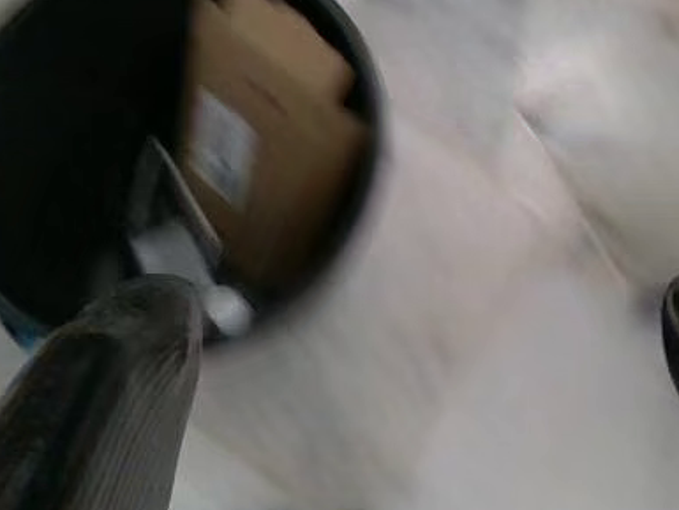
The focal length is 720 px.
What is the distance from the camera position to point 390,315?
70.3 centimetres

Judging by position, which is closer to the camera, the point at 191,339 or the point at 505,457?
the point at 191,339

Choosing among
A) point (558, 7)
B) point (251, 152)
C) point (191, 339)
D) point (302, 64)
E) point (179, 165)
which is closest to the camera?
point (191, 339)

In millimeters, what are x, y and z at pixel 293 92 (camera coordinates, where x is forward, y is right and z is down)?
(521, -34, -118)

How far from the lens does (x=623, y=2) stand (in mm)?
788

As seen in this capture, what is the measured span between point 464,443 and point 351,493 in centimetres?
11.5

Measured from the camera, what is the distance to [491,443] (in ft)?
2.22

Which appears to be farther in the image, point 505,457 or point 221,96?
point 505,457

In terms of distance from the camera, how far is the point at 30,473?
57 millimetres

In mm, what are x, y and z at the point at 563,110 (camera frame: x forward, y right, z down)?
(748, 234, -152)

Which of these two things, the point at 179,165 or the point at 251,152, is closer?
the point at 251,152

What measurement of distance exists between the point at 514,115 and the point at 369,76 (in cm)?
28.5

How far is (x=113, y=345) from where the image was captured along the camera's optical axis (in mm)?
71

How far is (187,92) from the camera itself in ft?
1.96

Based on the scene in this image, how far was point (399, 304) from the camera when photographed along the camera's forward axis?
2.311ft

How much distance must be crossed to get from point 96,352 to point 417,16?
75.7 cm

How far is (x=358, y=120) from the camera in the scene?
0.52 meters

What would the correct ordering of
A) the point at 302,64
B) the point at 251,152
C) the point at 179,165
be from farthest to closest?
1. the point at 179,165
2. the point at 251,152
3. the point at 302,64

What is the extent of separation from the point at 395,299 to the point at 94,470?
648mm

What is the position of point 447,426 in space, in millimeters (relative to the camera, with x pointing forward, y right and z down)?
(680, 101, 162)

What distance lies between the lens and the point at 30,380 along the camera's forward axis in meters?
0.07

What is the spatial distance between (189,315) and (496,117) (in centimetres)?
69.5

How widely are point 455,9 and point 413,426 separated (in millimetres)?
439
